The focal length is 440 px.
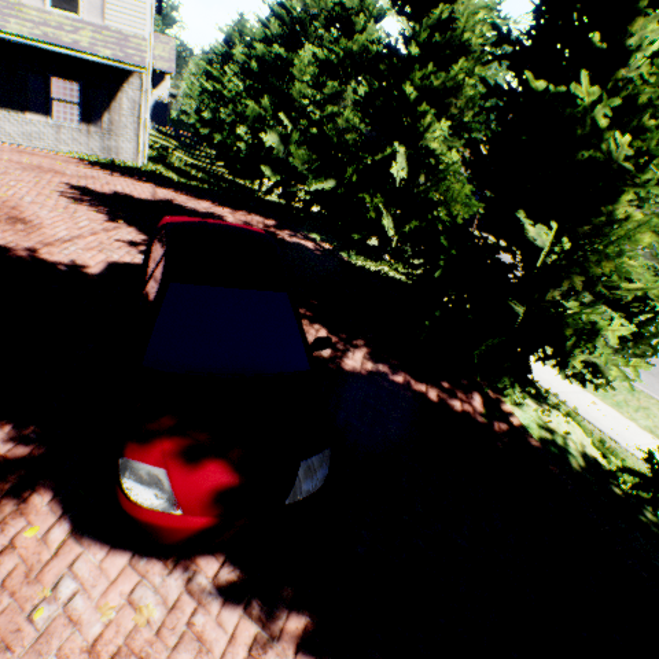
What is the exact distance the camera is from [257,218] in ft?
38.7

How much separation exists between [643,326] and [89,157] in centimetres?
1760

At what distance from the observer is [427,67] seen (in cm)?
1031

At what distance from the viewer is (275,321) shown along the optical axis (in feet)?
15.2

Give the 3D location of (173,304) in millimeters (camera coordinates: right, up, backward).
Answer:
(-1531, 264, -4381)

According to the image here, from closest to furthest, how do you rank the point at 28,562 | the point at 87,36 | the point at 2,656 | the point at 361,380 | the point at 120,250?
the point at 2,656 → the point at 28,562 → the point at 361,380 → the point at 120,250 → the point at 87,36

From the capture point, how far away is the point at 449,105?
35.6 ft

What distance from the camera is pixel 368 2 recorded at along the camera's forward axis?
46.0 feet

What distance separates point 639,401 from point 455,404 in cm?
612

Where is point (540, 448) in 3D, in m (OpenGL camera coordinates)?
(2.92, -1.62, -6.03)

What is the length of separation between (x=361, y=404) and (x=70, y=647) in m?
3.82

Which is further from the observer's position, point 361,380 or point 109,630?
point 361,380

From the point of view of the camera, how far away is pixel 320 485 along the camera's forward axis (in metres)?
3.93

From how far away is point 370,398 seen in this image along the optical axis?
617cm

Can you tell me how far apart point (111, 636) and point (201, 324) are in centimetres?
250

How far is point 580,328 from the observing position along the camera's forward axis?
21.1 ft

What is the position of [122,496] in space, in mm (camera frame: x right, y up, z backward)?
(-1578, -1269, -3465)

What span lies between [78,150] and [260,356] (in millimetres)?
16554

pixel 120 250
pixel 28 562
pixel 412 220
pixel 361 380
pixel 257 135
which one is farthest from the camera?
pixel 257 135

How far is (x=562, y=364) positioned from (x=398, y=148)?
6.27 meters

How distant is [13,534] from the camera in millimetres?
3622

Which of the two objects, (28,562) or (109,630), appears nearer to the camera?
(109,630)

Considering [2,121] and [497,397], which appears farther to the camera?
[2,121]
